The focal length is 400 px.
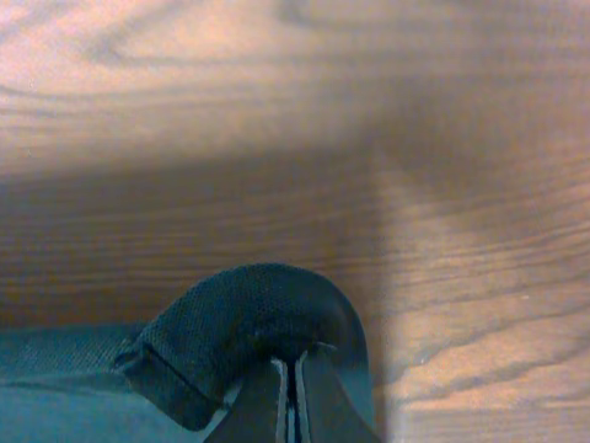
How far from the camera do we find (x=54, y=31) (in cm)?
28.4

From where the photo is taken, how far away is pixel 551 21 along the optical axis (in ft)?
0.822

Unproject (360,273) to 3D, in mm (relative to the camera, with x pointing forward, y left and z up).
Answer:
(243, -40, -32)

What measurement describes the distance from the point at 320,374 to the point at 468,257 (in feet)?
0.627

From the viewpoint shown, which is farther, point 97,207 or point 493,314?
point 97,207

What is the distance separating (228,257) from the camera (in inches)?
9.92

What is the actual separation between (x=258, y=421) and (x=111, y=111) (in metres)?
0.266

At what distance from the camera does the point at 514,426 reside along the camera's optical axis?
22.5cm

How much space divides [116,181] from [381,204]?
17.5 cm

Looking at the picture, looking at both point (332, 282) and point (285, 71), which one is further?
point (285, 71)

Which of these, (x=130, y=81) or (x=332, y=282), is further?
(x=130, y=81)

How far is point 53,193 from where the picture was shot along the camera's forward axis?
269 millimetres

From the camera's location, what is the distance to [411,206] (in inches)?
9.65

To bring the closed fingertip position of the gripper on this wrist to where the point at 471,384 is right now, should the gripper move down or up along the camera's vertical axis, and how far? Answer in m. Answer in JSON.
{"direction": "down", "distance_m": 0.059}

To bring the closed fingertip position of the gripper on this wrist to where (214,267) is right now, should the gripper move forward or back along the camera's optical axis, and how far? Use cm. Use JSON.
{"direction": "forward", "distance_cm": 15.7}

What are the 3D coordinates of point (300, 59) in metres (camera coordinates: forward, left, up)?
(0.264, -0.004, 0.107)

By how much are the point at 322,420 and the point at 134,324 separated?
0.724 ft

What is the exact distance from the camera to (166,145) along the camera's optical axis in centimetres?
26.5

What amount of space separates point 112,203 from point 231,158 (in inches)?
3.38

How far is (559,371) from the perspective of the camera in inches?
8.89

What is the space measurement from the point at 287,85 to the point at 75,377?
8.72 inches

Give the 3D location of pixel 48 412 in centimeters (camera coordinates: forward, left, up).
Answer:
(23.9, 15.0, -11.6)

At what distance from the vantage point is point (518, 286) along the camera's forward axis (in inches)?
9.20

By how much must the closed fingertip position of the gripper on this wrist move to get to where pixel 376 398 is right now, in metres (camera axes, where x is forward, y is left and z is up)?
(0.139, -0.049, -0.069)

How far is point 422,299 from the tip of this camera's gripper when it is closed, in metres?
0.163
